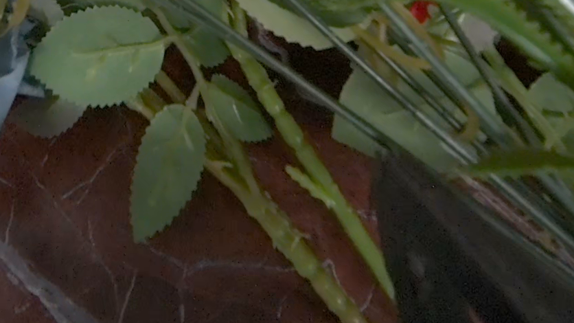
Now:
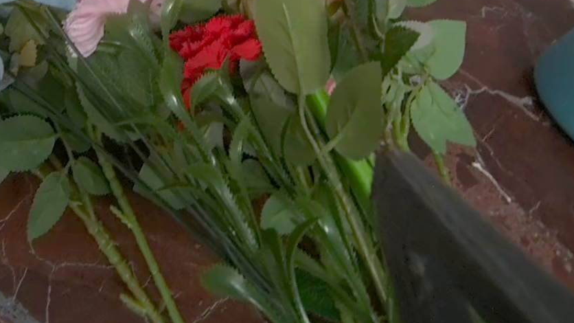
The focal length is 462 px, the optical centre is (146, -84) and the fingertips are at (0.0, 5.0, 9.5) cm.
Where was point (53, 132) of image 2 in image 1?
[159, 34]
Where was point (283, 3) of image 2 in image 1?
out of view
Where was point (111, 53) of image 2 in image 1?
out of view
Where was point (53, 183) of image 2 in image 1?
[172, 126]
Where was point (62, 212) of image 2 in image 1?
[196, 182]
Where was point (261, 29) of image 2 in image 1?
out of view
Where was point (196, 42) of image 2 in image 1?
out of view
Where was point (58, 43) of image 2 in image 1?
out of view
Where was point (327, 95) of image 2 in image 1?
out of view
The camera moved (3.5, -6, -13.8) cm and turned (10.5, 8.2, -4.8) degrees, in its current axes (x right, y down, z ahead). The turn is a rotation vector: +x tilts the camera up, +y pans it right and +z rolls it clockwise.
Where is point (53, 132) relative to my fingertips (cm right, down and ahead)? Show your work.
Match in image 1: (159, 34)
Lens distortion: small
With the camera's turn undone = (159, 34) rotated by (-10.5, -8.2, 4.8) degrees = (77, 129)
Parallax in x = 77 - 53 = 24 px
Pixels from centre = 77 - 146 = -69 px
Depth = (focal length × move right - pixels from centre × move ahead) / parallax = (462 × 3.5 - (-69) × (-13.8)) / 24 = (1617 - 952.2) / 24 = 664.8 / 24 = 27.7 cm
Right of the camera ≈ -5.6 cm
Down from the camera ≈ 12.2 cm
Offset = (right, down, depth) - fingertips = (-5.6, 12.2, 27.7) - (0.0, 5.0, 9.5) = (-5.6, 7.2, 18.2) cm
If I closed now, would that point be between the fingertips? no
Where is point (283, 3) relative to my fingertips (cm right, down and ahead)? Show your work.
Match in image 1: out of view, so can't triangulate
Depth ≈ 25.5 cm
Right of the camera ≈ 7.5 cm
Down from the camera ≈ 4.5 cm
Offset = (right, down, depth) - fingertips = (7.5, 4.5, 25.5) - (0.0, 5.0, 9.5) = (7.5, -0.5, 16.0) cm
If I closed now, would that point be between the fingertips? no
